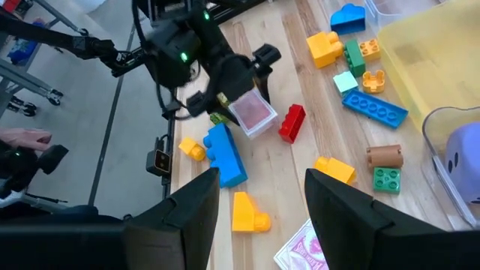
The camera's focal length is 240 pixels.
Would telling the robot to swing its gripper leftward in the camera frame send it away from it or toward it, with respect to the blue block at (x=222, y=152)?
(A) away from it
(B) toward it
B
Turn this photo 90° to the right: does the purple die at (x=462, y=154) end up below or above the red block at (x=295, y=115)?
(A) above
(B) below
B
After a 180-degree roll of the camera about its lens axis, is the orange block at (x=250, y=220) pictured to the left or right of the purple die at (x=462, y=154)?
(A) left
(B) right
B
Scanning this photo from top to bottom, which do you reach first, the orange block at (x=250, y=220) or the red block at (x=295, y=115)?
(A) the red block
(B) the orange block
A
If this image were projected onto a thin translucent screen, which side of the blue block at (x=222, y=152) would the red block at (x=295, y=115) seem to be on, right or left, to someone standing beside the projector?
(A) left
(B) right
B
